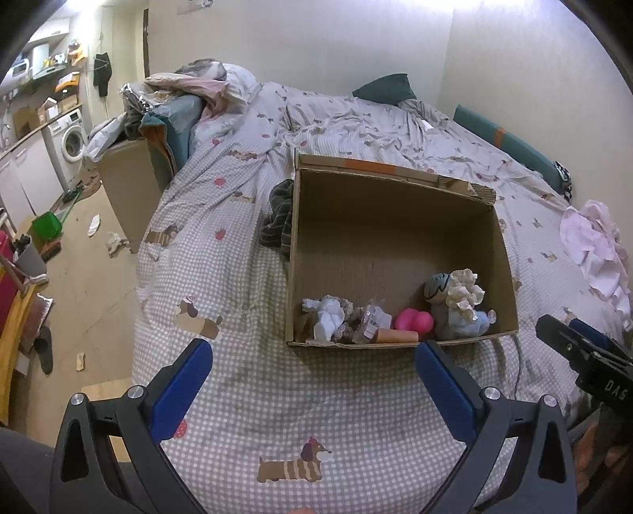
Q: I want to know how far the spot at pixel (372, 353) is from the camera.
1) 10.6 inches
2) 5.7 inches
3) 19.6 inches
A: 1
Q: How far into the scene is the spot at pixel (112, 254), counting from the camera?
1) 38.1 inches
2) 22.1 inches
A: 1
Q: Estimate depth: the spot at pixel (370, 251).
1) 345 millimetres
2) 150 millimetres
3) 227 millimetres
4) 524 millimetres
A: 1
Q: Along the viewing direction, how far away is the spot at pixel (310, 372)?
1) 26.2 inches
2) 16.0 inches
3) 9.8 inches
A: 3
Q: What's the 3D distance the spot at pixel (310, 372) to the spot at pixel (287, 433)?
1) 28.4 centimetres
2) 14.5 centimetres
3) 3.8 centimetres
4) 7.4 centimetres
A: 4
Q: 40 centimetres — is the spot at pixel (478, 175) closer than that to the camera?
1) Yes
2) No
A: 2
